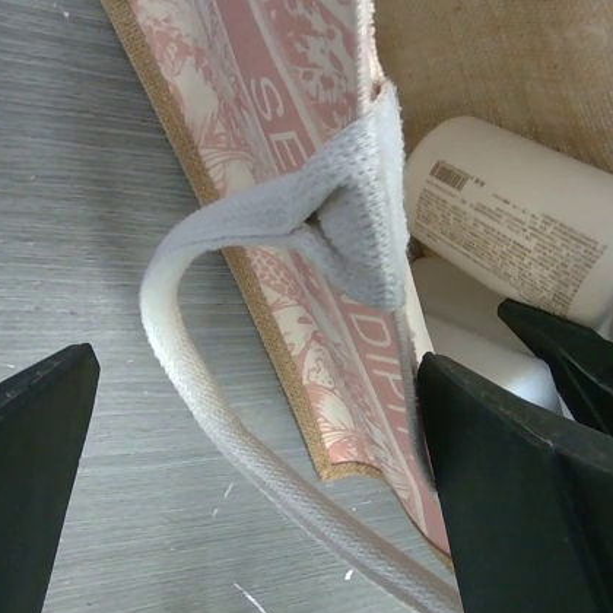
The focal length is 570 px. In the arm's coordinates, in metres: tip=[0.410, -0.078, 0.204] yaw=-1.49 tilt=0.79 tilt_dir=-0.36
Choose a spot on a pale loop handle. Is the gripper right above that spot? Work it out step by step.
Pale loop handle: pixel (349, 183)
Spot straight below the gripper: (123, 265)
Error right in the picture: about 0.002 m
Error up in the picture: about 0.045 m
Picture right, in the arm's axes = (cos(yaw), sin(yaw)) = (cos(-1.49), sin(-1.49)) = (0.081, -0.997)
Picture up, in the arm's axes = (-sin(yaw), cos(yaw)) = (0.997, 0.081)
Move = error right * picture right + error up * picture up = 0.002 * (0.081, -0.997) + 0.045 * (0.997, 0.081) = (0.045, 0.002) m
New position = tip + move = (0.410, -0.078) + (0.045, 0.002) = (0.455, -0.076) m
Distance to move = sqrt(0.045^2 + 0.002^2) = 0.045 m
Lined up (within 0.02 m)? 0.045 >= 0.02, so no
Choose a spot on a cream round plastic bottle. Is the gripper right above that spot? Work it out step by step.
Cream round plastic bottle: pixel (548, 229)
Spot straight below the gripper: (123, 265)
Error right in the picture: about 0.148 m
Error up in the picture: about 0.029 m
Picture right, in the arm's axes = (cos(yaw), sin(yaw)) = (cos(-1.49), sin(-1.49)) = (0.081, -0.997)
Picture up, in the arm's axes = (-sin(yaw), cos(yaw)) = (0.997, 0.081)
Move = error right * picture right + error up * picture up = 0.148 * (0.081, -0.997) + 0.029 * (0.997, 0.081) = (0.041, -0.145) m
New position = tip + move = (0.410, -0.078) + (0.041, -0.145) = (0.451, -0.223) m
Distance to move = sqrt(0.041^2 + (-0.145)^2) = 0.151 m
Lined up (within 0.02 m)? 0.151 >= 0.02, so no
